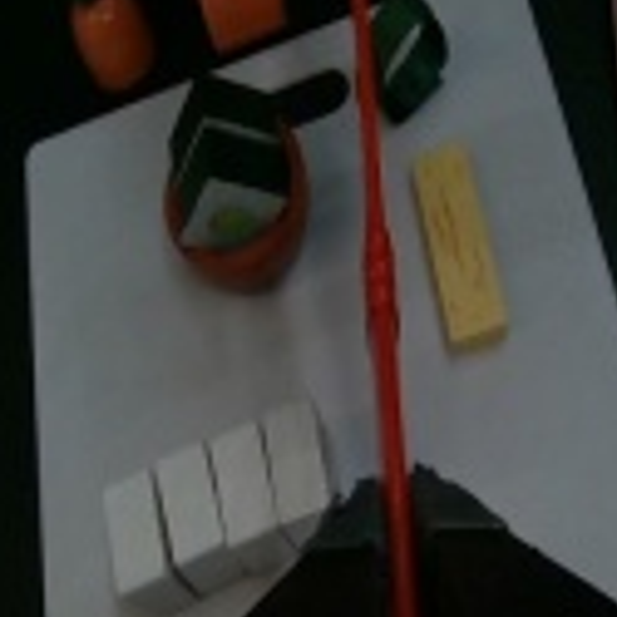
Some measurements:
Depth reading at the white board at (155, 308)? Use cm. Number only. 39.3
How distant is the white board at (155, 308) from the yellow strip at (466, 244)? Use cm. Number only. 15.4
please estimate depth for point (402, 515)
Use cm. Number only. 11.9
Let me know the depth of the yellow strip at (466, 244). Use cm. Number only. 35.0
